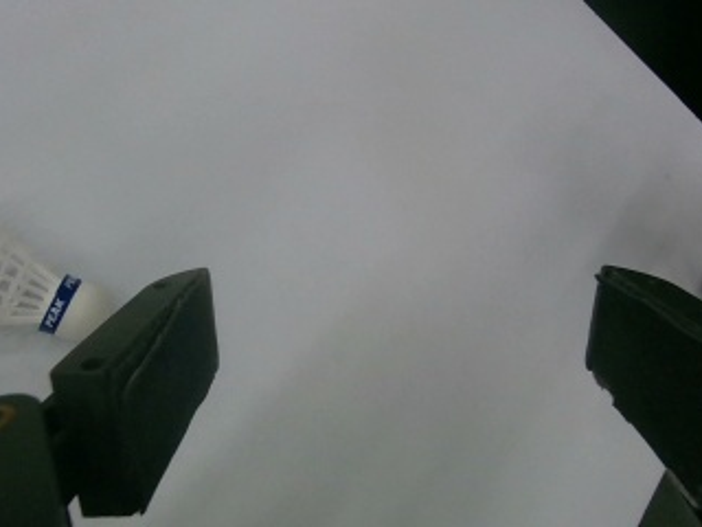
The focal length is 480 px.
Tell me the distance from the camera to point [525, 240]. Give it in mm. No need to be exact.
312

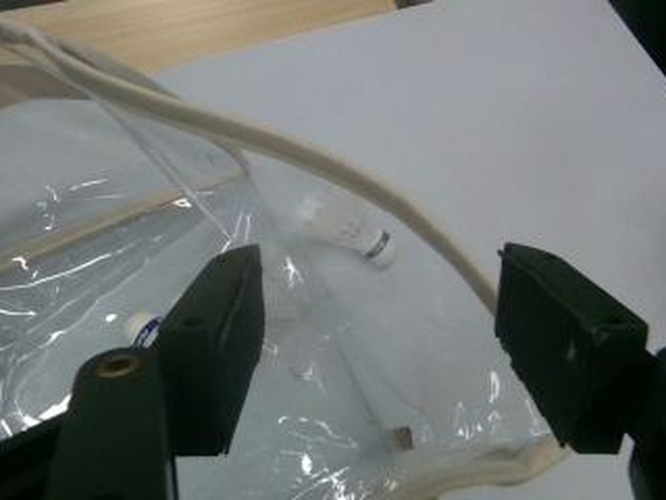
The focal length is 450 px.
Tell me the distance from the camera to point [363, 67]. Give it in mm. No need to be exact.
417

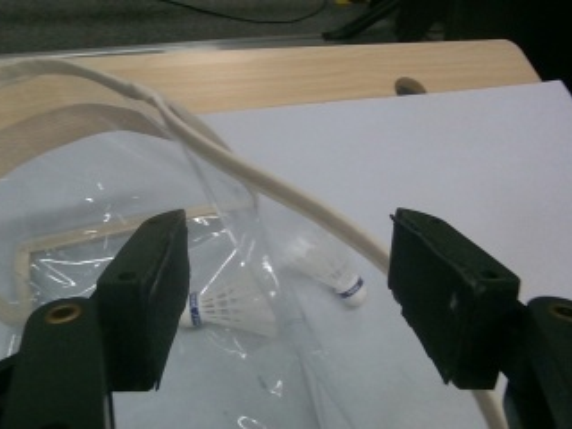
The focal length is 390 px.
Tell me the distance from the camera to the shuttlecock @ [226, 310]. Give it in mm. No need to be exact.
326

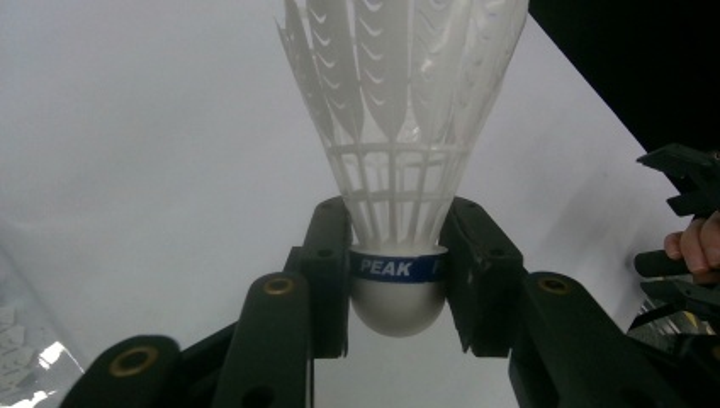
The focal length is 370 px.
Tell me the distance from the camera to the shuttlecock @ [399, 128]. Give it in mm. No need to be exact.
76

